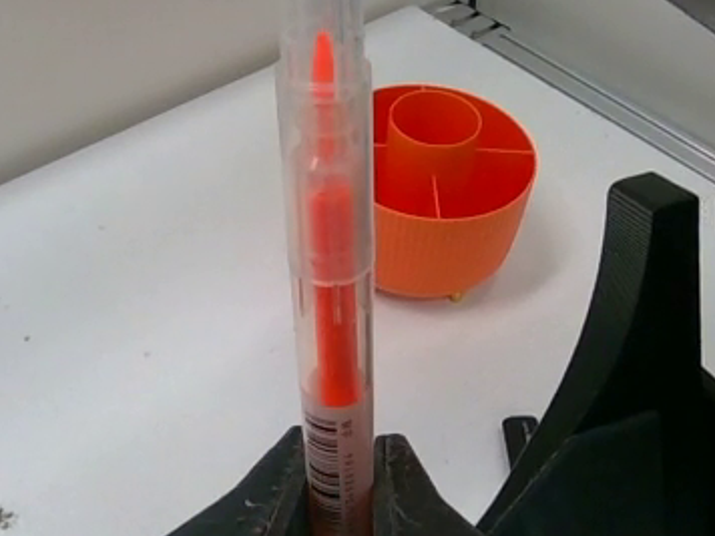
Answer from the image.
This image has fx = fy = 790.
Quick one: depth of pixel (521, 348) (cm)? 55.4 cm
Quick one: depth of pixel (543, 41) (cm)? 91.0 cm
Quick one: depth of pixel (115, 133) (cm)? 69.7 cm
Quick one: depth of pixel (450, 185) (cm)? 53.9 cm
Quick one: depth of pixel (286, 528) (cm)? 9.4 cm
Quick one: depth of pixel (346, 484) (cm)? 10.7 cm
